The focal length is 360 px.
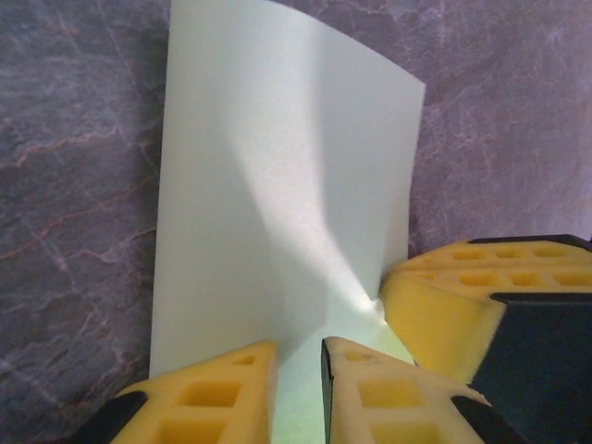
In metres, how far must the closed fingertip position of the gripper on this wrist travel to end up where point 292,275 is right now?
0.021

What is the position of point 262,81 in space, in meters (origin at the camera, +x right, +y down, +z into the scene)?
(-0.007, -0.033, 0.086)

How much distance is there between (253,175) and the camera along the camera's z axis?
0.287 ft

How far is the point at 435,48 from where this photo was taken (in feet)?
0.445

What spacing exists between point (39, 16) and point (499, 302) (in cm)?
11.6

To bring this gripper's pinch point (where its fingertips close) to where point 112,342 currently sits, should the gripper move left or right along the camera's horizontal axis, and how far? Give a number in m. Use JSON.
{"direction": "left", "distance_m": 0.038}

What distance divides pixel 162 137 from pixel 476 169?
14.3 centimetres

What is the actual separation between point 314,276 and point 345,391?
4.2cm

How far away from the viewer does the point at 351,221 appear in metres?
0.112

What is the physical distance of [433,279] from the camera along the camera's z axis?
113 mm

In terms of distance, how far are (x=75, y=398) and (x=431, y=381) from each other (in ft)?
0.224

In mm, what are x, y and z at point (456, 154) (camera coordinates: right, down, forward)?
(70, -29, 153)

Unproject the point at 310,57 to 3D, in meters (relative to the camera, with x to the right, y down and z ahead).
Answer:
(0.005, -0.043, 0.095)

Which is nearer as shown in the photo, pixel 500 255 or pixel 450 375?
pixel 450 375

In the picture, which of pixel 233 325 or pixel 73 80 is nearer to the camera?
pixel 73 80

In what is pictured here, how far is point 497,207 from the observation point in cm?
18.3

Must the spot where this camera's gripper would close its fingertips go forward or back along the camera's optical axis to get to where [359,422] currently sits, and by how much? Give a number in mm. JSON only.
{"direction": "back", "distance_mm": 37}

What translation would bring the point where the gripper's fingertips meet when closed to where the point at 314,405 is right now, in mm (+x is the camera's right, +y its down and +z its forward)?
(6, 21, 18)

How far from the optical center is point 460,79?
0.490 ft

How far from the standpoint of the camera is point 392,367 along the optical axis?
0.072m

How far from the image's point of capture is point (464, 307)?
3.86 inches

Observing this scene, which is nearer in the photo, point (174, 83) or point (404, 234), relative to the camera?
point (174, 83)

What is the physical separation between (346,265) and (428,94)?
0.074 meters

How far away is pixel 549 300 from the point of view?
91mm

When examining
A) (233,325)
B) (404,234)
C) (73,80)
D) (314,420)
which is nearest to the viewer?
(73,80)

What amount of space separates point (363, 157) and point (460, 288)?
1.89 inches

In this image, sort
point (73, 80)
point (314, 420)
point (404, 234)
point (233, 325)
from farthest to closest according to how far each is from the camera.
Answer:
point (404, 234) > point (314, 420) > point (233, 325) > point (73, 80)
